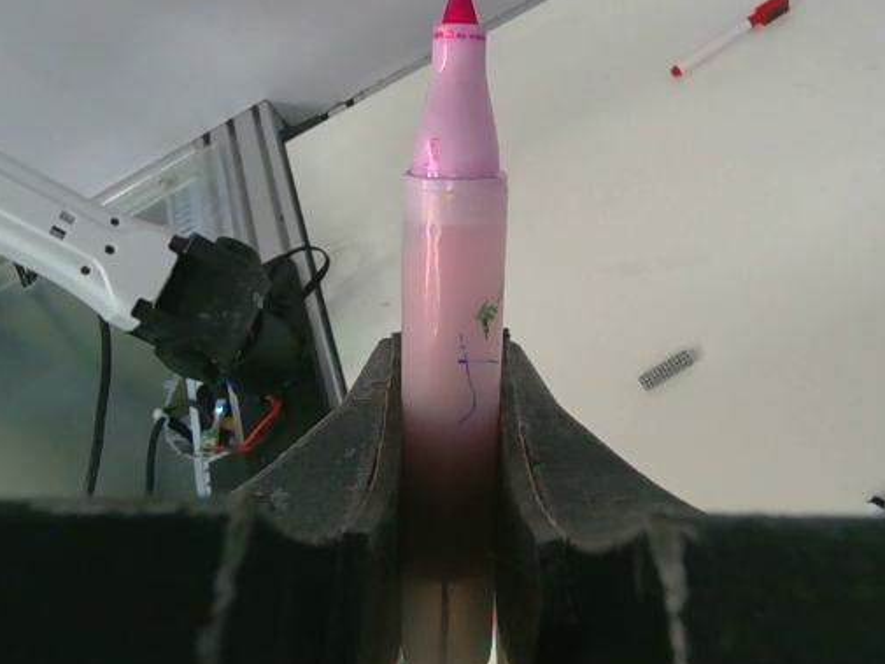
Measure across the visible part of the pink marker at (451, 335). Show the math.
Real span ≈ 1.3 cm
Edge pixels: (403, 334), (501, 337)
Apparent span = √((501 - 403)² + (337 - 334)²) = 98 px
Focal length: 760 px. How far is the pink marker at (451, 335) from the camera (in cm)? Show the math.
Depth = focal length · real span / apparent span = 760 · 1.3 / 98 = 10.1 cm
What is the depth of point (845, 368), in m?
0.447
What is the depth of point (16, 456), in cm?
65.6
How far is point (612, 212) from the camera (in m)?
0.562
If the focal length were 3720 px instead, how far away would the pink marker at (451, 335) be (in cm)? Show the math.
Depth = focal length · real span / apparent span = 3720 · 1.3 / 98 = 49.3 cm
